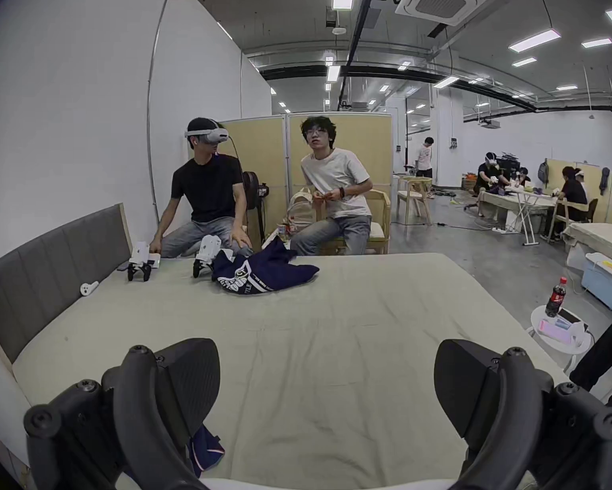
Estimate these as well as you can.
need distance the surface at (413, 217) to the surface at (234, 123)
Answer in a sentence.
It comes to 3.13 metres.
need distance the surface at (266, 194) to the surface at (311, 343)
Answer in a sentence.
It comes to 1.66 metres.
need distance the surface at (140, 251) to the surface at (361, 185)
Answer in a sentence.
It comes to 1.43 metres.
